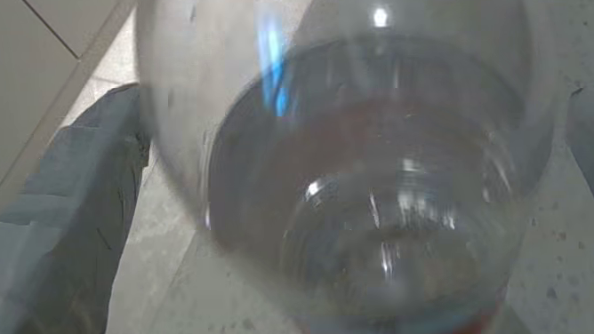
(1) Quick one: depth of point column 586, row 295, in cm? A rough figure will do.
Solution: 22 cm
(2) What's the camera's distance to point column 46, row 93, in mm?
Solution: 1472 mm
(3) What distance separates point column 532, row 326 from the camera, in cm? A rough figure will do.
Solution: 22 cm
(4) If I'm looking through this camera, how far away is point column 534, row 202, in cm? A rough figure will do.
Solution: 24 cm
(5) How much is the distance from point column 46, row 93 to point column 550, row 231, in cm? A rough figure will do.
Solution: 146 cm
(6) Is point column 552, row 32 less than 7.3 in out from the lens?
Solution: nope
